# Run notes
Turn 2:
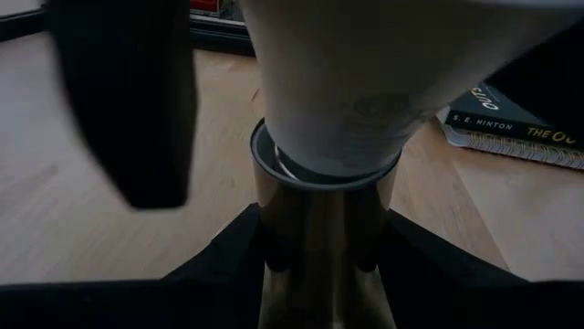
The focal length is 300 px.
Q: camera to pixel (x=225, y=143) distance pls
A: Approximately 214 mm.
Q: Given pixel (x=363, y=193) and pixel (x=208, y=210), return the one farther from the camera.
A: Pixel (x=208, y=210).
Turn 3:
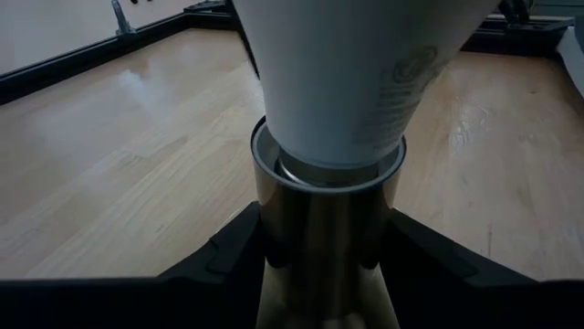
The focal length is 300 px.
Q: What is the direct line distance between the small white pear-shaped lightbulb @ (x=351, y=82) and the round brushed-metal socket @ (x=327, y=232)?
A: Approximately 40 mm.
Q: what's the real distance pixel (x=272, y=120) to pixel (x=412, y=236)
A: Approximately 49 mm.
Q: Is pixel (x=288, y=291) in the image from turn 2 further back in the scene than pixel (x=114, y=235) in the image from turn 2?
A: Nope.
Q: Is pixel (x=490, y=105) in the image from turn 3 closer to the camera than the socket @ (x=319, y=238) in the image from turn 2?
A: Nope.
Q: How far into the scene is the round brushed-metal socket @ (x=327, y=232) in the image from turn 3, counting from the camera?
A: Approximately 74 mm.
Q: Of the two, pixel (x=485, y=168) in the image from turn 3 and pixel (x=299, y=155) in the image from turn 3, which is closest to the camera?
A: Pixel (x=299, y=155) in the image from turn 3.
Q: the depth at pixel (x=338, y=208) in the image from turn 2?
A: Approximately 72 mm.
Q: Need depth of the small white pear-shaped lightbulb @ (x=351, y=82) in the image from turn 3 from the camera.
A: Approximately 49 mm.
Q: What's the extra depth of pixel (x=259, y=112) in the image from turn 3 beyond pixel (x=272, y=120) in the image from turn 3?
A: Approximately 174 mm.
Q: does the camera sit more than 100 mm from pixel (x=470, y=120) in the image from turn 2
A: Yep.
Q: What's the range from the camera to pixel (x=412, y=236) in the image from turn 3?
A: Approximately 79 mm.
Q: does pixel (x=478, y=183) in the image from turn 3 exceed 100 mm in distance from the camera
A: Yep.
